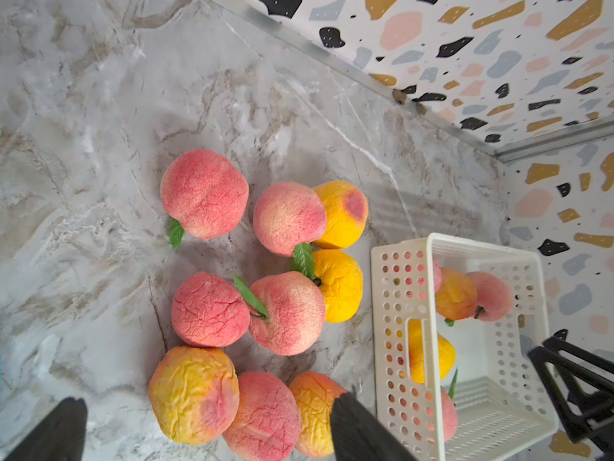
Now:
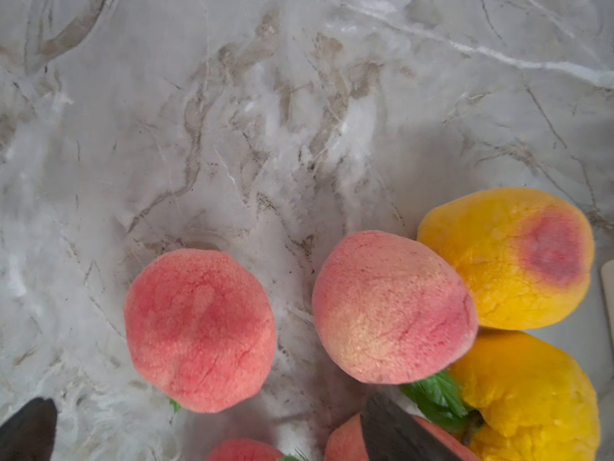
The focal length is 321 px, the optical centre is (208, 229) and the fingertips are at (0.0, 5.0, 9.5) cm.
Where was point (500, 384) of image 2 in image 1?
[330, 261]
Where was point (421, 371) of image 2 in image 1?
[304, 232]
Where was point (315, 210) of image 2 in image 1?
[257, 172]
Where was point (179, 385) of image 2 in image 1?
[193, 216]
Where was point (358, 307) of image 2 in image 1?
[282, 201]
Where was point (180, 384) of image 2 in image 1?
[194, 216]
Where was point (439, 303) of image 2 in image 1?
[315, 204]
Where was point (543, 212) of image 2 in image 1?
[352, 190]
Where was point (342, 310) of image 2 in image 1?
[274, 203]
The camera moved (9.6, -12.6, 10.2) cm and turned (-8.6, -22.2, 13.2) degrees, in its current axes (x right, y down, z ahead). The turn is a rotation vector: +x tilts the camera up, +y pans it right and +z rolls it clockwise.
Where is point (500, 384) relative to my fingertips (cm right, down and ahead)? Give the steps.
In image 1: (330, 261)
Lens distortion: small
Corrected for the turn = (330, 261) rotated by (8.6, 22.2, -13.2) degrees = (507, 161)
Shift in y = 161 − 384 = -223 px
Pixels from centre = 161 − 229 = -68 px
Depth = (focal length × move down − pixels from centre × move ahead) ÷ shift = (321 × (-12.6) − (-68) × 10.2) ÷ (-223) = (-4044.6 − (-693.6)) ÷ (-223) = -3351 ÷ (-223) = 15.0 cm
Right of the camera ≈ 13.7 cm
Down from the camera ≈ 6.7 cm
Offset = (right, down, depth) − fingertips = (13.7, 6.7, 15.0) − (0.0, 5.0, 9.5) = (13.7, 1.7, 5.5) cm
Between the fingers? no
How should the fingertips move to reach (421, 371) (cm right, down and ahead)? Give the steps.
In image 1: (304, 232)
Lens distortion: small
Corrected for the turn = (304, 232) rotated by (8.6, 22.2, -13.2) degrees = (460, 134)
Shift in y = 134 − 371 = -237 px
Pixels from centre = 134 − 229 = -95 px
Depth = (focal length × move down − pixels from centre × move ahead) ÷ shift = (321 × (-12.6) − (-95) × 10.2) ÷ (-237) = (-4044.6 − (-969)) ÷ (-237) = -3075.6 ÷ (-237) = 13.0 cm
Right of the camera ≈ 8.6 cm
Down from the camera ≈ 5.4 cm
Offset = (right, down, depth) − fingertips = (8.6, 5.4, 13.0) − (0.0, 5.0, 9.5) = (8.6, 0.4, 3.5) cm
Between the fingers? no
